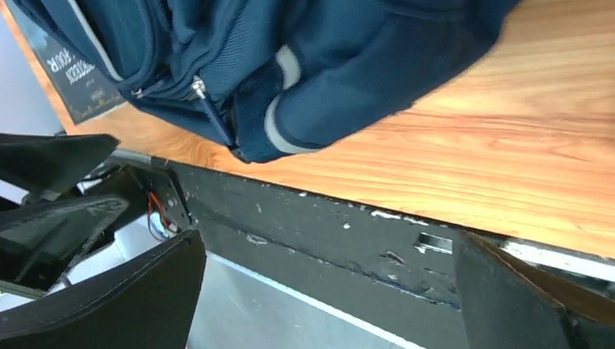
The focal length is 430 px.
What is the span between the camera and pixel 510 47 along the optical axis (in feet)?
0.579

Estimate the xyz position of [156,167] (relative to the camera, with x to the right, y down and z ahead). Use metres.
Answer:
(-0.175, -0.007, 0.508)

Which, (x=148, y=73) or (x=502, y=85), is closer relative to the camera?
(x=502, y=85)

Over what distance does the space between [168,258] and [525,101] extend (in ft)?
0.515

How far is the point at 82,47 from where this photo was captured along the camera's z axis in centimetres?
29.7

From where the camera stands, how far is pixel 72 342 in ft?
0.243

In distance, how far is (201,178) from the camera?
443 millimetres

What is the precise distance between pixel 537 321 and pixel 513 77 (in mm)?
129

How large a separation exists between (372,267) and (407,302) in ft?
0.115

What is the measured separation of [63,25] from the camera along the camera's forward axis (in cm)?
29.1

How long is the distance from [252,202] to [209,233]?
12.4 centimetres

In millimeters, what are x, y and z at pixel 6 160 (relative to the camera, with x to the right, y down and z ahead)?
(-211, -9, 310)

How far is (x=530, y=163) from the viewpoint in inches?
7.63

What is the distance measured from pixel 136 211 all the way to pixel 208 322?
248mm

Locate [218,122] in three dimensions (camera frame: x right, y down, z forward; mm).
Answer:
(-49, -29, 245)

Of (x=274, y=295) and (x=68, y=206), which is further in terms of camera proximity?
(x=274, y=295)

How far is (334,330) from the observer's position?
1.321ft

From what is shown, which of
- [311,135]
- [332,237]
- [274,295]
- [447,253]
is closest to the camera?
[311,135]

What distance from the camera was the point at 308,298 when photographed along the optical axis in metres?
0.407

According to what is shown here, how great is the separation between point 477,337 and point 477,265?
20mm

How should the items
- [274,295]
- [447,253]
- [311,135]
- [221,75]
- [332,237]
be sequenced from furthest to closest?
[274,295]
[332,237]
[447,253]
[221,75]
[311,135]

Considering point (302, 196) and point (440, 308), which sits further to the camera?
point (302, 196)

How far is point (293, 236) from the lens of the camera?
0.372m
